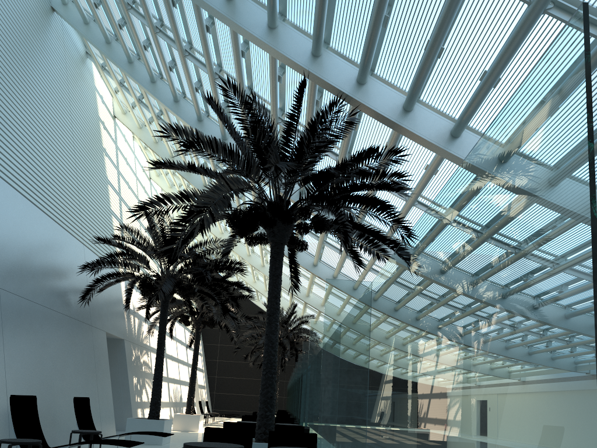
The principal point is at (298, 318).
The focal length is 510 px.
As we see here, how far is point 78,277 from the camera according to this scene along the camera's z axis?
47.9 feet

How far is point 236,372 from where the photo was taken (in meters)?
38.8

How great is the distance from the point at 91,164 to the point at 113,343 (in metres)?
6.27

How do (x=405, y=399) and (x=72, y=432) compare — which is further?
(x=72, y=432)

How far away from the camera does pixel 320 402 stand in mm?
5318

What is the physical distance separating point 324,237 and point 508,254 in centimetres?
1549

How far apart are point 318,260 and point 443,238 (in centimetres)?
1730

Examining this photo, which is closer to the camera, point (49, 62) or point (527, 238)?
point (527, 238)

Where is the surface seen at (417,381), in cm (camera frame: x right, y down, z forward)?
(80, 42, 344)

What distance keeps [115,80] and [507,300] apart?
20.0 m

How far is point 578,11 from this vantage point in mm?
1704

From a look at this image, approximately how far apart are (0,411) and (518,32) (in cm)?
1039

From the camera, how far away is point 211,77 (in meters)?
12.4

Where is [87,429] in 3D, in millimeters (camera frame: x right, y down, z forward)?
(-4634, 2432, 11144)

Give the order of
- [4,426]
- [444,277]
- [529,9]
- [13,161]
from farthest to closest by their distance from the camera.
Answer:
[13,161] > [4,426] > [529,9] > [444,277]

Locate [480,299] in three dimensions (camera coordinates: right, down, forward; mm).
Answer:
(861, -90, 2402)

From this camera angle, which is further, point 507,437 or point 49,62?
point 49,62

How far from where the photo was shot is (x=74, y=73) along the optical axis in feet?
56.3

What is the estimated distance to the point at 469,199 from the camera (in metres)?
2.64

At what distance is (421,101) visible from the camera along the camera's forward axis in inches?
359

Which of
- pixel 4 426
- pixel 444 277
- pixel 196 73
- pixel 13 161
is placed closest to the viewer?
pixel 444 277

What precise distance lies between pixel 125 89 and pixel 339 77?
1287 centimetres

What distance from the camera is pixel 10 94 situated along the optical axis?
11975 mm
